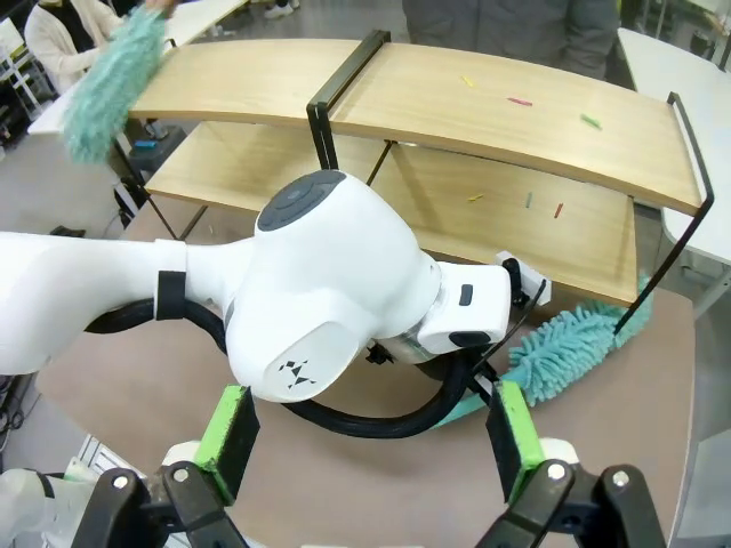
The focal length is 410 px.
- far object pixel (305, 106) vs pixel (625, 219): Pixel (625, 219).
- pixel (199, 512) z distance from camera: 8.2 cm.
- camera range to pixel (478, 191): 56.8 cm.
- pixel (199, 512) to pixel (625, 219) dist: 61.5 cm.
